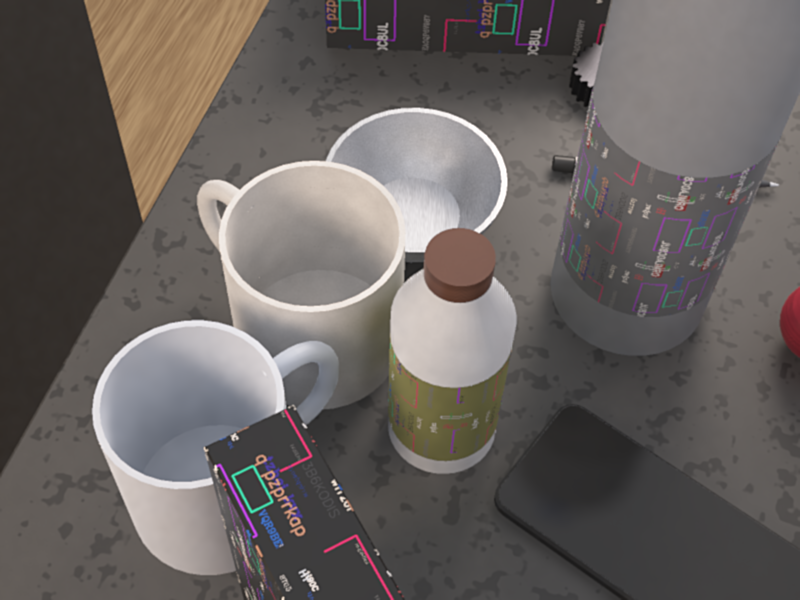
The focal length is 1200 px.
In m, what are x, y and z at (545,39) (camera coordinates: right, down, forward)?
(0.093, -0.167, 0.768)

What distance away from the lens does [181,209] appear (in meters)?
0.706

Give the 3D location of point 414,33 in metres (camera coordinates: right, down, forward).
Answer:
(0.009, -0.170, 0.767)

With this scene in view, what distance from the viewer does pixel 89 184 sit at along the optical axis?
4.318 feet

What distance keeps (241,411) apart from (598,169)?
0.703 feet

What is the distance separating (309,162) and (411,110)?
119 millimetres

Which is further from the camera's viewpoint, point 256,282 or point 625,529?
point 256,282

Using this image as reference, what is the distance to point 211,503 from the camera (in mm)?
516

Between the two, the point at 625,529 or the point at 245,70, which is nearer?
the point at 625,529

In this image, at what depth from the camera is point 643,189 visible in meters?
0.545

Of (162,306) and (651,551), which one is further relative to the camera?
(162,306)

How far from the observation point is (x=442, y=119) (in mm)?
701

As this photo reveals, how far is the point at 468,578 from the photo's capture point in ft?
1.926

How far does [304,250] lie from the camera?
0.662 meters

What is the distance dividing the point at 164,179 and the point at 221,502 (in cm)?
139.6

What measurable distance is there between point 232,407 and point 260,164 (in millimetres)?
181

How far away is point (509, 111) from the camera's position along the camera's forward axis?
754mm
